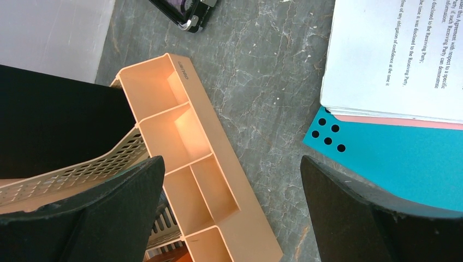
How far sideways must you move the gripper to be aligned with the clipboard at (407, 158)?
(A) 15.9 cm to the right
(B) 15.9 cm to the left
A
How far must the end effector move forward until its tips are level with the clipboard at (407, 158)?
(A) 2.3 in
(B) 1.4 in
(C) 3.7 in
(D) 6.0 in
B
